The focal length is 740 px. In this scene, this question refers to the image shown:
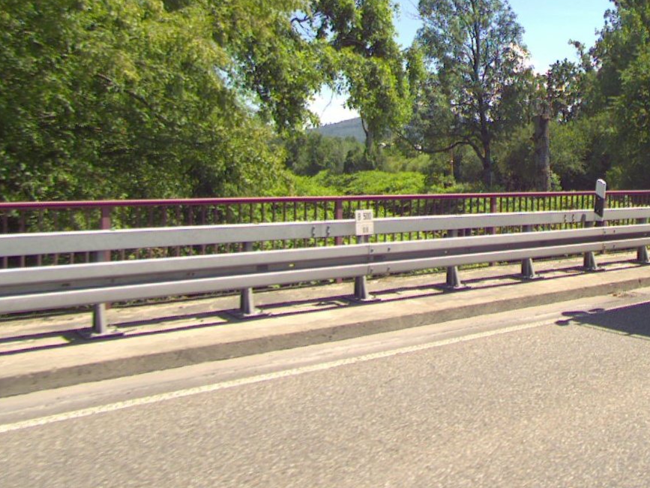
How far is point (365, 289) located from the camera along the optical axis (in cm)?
790

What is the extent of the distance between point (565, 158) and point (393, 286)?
220ft

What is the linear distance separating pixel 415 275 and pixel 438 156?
199 ft

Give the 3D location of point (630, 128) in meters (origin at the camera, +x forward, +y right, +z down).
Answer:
(51.94, 22.44, -8.00)

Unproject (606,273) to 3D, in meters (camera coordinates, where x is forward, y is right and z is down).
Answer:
(9.46, 3.69, 0.39)

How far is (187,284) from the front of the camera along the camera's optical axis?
6.47 m

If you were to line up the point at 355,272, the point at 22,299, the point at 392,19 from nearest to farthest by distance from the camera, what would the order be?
1. the point at 22,299
2. the point at 355,272
3. the point at 392,19

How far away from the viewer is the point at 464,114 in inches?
2231

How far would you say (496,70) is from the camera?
56.5m

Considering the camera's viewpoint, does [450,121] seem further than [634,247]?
Yes

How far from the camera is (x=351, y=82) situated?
14823 mm

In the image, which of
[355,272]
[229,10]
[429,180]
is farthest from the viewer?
[429,180]

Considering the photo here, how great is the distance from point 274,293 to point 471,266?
3102 millimetres

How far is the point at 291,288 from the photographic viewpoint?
8.34 metres

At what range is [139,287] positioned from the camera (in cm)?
626

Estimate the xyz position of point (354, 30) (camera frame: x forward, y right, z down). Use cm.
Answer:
(1658, 67, -464)

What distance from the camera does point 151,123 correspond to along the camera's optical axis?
1273 centimetres

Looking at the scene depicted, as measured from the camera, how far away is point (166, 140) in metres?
12.1

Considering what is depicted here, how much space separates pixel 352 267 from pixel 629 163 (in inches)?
2248

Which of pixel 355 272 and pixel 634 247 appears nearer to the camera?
pixel 355 272

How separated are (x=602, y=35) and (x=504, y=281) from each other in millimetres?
53285

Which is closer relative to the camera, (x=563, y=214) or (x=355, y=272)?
(x=355, y=272)

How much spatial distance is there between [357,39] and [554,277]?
30.5 ft
